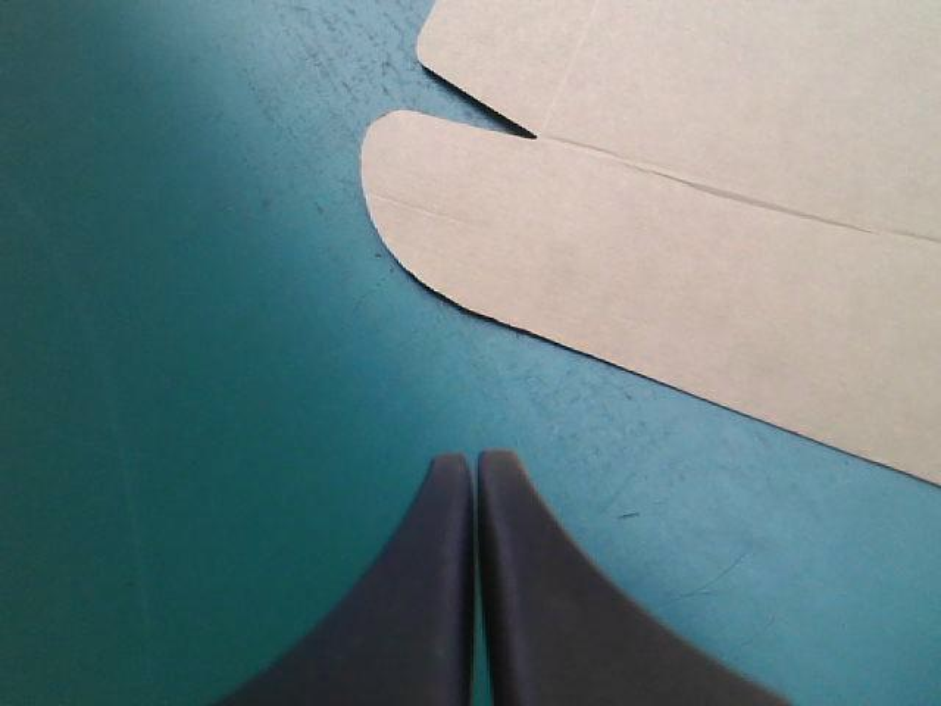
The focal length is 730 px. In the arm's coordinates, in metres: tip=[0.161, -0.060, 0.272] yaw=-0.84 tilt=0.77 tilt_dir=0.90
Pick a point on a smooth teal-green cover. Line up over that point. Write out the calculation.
Smooth teal-green cover: at (178, 369)
Where the gripper would land: (555, 574)
Error right in the picture ≈ -0.193 m
Error up in the picture ≈ 0.111 m
Picture right, in the arm's axes = (cos(yaw), sin(yaw)) = (cos(-0.84), sin(-0.84)) = (0.667, -0.745)
Picture up, in the arm's axes = (-sin(yaw), cos(yaw)) = (0.745, 0.667)
Move = error right * picture right + error up * picture up = -0.193 * (0.667, -0.745) + 0.111 * (0.745, 0.667) = (-0.046, 0.218) m
New position = tip + move = (0.161, -0.060) + (-0.046, 0.218) = (0.115, 0.158) m
Length of the move = sqrt((-0.046)^2 + 0.218^2) = 0.223 m
Lined up before the move (within 0.02 m)? 0.223 >= 0.02, so no
